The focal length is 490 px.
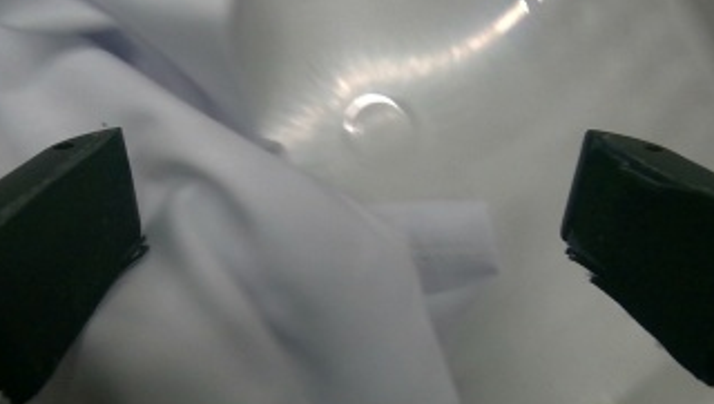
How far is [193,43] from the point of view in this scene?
0.291 ft

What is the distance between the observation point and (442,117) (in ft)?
0.445

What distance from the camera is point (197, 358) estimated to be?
0.079 m

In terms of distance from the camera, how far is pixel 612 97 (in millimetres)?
142

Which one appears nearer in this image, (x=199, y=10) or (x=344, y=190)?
(x=199, y=10)

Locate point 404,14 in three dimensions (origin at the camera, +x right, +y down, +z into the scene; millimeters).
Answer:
(13, -52, 136)

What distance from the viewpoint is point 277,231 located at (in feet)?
0.295

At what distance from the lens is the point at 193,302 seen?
0.079 m

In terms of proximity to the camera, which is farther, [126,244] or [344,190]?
[344,190]

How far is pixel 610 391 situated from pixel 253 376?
0.335 feet

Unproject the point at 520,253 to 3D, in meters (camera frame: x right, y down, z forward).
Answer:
(0.044, 0.014, 0.136)

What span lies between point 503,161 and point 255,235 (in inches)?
3.05

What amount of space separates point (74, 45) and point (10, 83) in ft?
0.050

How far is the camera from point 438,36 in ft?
0.449

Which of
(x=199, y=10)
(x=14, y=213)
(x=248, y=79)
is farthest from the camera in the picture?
(x=248, y=79)

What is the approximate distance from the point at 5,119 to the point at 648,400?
0.169 m

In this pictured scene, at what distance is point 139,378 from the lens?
0.237 ft

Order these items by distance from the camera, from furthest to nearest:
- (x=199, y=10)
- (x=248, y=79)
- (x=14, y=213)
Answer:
(x=248, y=79) → (x=199, y=10) → (x=14, y=213)

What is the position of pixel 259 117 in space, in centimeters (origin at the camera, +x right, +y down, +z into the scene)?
(-2.6, -2.3, 12.9)

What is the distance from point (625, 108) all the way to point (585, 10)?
0.099 ft

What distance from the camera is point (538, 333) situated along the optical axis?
0.135m
